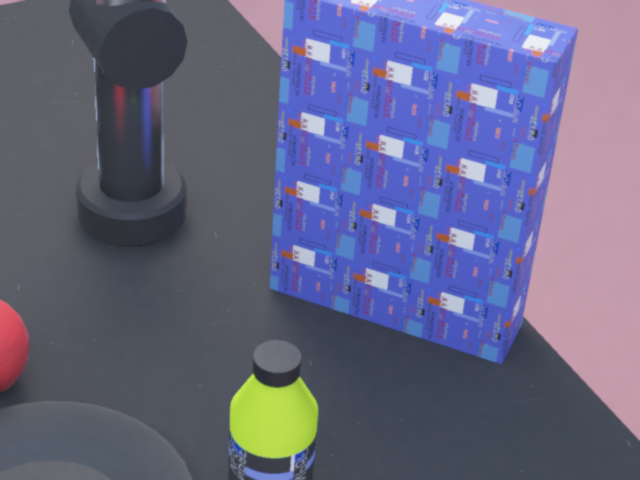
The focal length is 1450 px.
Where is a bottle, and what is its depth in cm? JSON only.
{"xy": [273, 419], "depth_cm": 91.3}
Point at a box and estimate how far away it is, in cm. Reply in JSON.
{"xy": [416, 162], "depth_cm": 106.6}
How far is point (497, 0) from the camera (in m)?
3.52
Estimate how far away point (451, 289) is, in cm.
112.0
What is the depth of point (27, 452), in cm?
102.9
